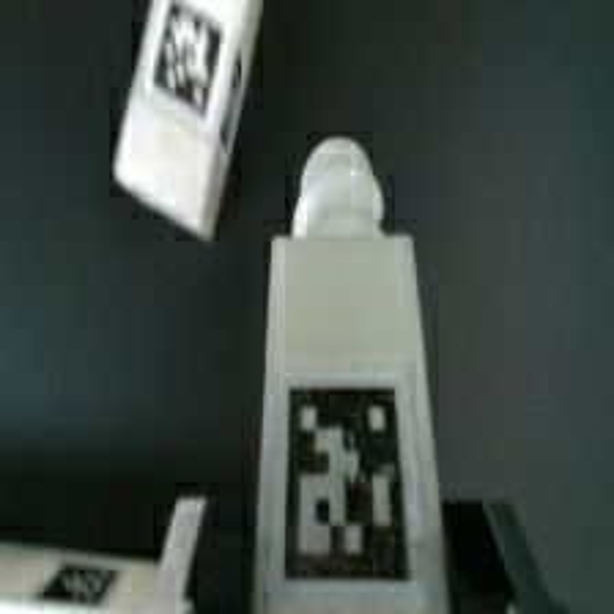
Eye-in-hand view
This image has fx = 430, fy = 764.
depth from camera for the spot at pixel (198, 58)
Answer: 14.8 cm
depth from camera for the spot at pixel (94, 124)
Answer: 17.3 cm
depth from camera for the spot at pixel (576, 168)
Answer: 18.9 cm
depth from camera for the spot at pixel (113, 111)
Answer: 17.3 cm
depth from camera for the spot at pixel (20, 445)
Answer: 17.0 cm
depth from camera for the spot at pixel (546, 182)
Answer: 18.8 cm
